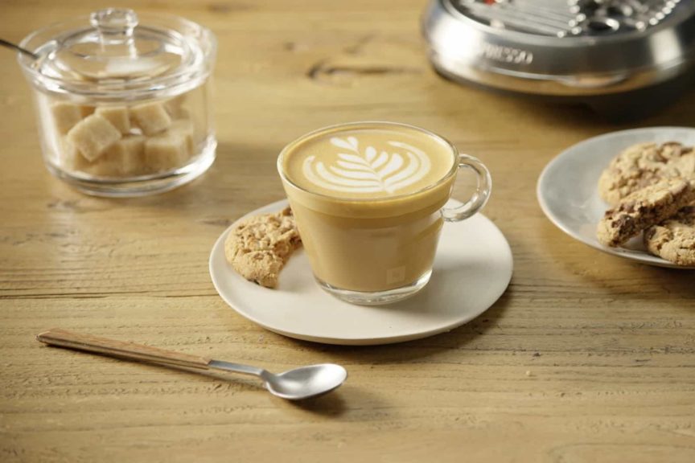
estimated width of the glass coffee cup:
91 millimetres.
est. length of the teaspoon:
141 millimetres.
length of the white saucer near (397, 321):
138 millimetres.
